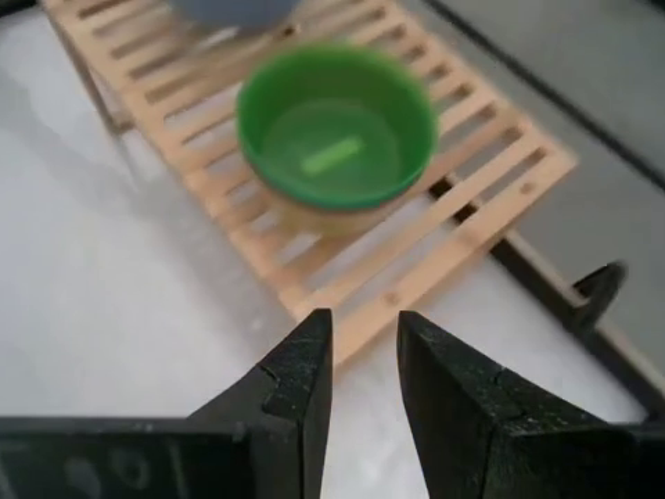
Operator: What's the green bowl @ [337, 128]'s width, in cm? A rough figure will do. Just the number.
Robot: 12
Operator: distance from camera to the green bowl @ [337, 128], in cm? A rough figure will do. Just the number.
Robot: 31
